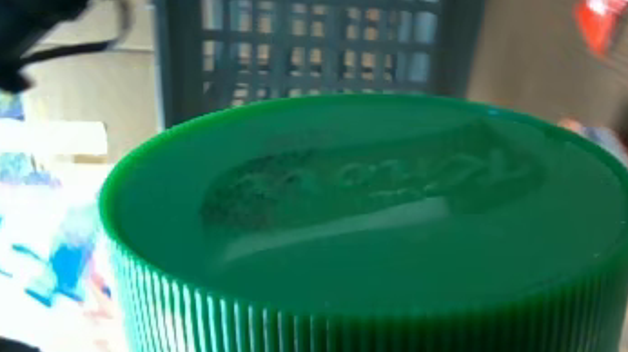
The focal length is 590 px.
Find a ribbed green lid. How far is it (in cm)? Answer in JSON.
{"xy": [374, 242], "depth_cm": 6.7}
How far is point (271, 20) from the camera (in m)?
0.50
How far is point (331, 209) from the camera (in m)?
0.07
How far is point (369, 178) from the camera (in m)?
0.08
